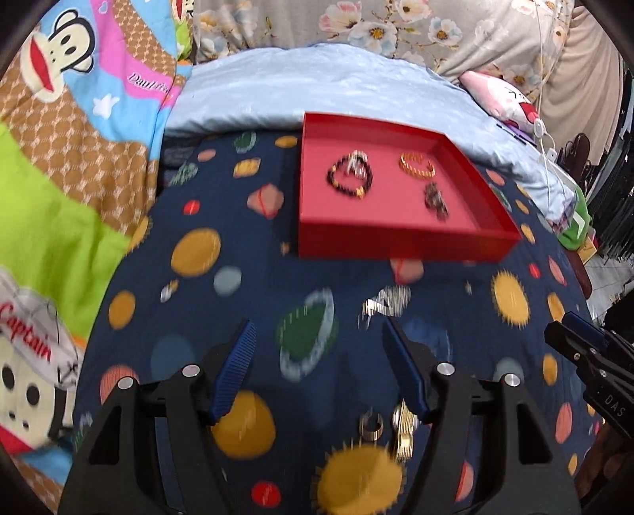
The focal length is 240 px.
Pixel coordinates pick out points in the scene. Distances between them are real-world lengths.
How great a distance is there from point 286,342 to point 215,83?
0.606m

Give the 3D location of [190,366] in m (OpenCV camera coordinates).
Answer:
(-0.045, 0.039, 0.072)

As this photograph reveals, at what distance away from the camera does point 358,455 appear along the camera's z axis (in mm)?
124

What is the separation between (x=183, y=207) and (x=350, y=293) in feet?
0.688

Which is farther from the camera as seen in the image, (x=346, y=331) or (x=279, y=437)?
(x=346, y=331)

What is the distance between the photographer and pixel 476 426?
0.133 metres

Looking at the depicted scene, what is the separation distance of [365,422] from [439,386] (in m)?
0.103

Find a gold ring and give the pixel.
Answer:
(371, 426)

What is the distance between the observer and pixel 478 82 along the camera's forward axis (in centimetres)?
68.8

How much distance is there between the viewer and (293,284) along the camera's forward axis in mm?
202

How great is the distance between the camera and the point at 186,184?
278 millimetres

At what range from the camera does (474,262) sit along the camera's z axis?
0.231m

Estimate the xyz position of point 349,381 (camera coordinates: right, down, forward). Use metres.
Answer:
(0.023, 0.089, 0.158)

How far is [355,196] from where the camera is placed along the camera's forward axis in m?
0.277

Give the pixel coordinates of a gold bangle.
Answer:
(416,165)

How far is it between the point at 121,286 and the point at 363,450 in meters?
0.252

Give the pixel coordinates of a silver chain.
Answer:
(384, 303)

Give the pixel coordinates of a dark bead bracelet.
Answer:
(351, 180)

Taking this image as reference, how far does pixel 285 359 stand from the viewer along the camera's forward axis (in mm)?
164

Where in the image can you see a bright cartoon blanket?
(79, 119)

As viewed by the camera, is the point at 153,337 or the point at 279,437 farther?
the point at 153,337

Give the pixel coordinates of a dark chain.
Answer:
[436,198]
